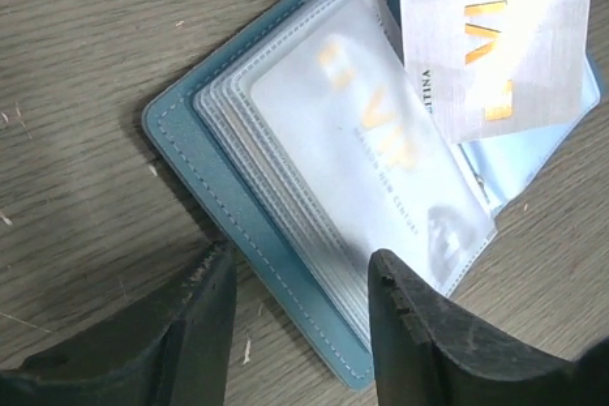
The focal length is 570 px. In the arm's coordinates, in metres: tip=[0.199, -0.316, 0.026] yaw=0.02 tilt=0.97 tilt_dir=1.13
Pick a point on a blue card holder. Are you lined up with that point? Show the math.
Blue card holder: pixel (506, 158)
Where the gripper would land, going straight down: (297, 258)
Error right in the picture: about 0.083 m
Error up in the picture: about 0.027 m
Picture right, in the arm's axes = (cos(yaw), sin(yaw)) = (cos(0.02), sin(0.02)) = (1.000, 0.020)
Picture up, in the arm's axes = (-sin(yaw), cos(yaw)) = (-0.020, 1.000)
Move = error right * picture right + error up * picture up = 0.083 * (1.000, 0.020) + 0.027 * (-0.020, 1.000) = (0.082, 0.029) m
Goal = tip + move = (0.199, -0.316) + (0.082, 0.029) = (0.281, -0.287) m
Distance to move = sqrt(0.082^2 + 0.029^2) = 0.087 m
Lined up (within 0.02 m)? 0.087 >= 0.02, so no
